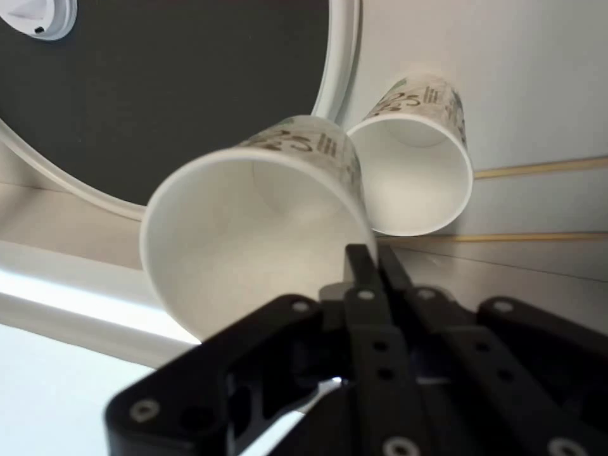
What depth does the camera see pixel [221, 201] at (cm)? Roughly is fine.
20 cm.
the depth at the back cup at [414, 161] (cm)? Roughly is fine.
33 cm.
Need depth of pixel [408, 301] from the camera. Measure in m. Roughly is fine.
0.13 m.
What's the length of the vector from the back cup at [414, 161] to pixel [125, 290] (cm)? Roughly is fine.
34 cm.
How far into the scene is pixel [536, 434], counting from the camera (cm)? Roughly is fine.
7 cm.
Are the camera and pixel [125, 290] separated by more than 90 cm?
No.
